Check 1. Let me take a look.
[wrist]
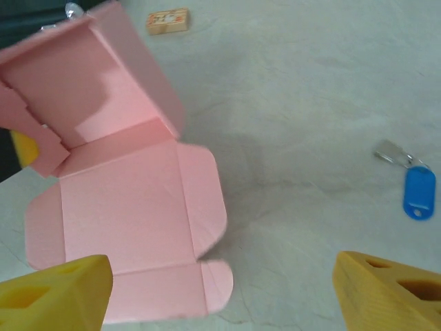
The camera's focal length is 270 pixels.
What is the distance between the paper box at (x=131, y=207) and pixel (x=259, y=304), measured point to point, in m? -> 0.137
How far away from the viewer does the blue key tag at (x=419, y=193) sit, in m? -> 0.230
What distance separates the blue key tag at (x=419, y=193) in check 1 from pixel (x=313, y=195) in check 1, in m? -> 0.086
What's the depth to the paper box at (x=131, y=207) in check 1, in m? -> 0.236
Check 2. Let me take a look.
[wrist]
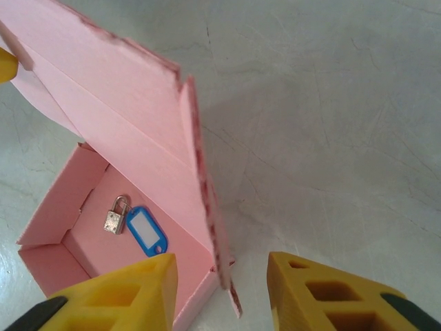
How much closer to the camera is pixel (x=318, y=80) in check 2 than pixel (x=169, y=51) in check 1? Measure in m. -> 0.171
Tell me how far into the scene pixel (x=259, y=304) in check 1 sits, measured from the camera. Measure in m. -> 0.228
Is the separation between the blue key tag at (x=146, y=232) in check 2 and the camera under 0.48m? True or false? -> true
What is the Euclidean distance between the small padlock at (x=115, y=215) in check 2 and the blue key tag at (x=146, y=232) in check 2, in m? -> 0.033
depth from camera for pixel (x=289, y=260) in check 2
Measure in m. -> 0.082
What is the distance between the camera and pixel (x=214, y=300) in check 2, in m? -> 0.202
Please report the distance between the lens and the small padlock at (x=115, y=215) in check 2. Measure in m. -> 0.237
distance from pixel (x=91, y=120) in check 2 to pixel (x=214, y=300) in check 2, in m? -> 0.153
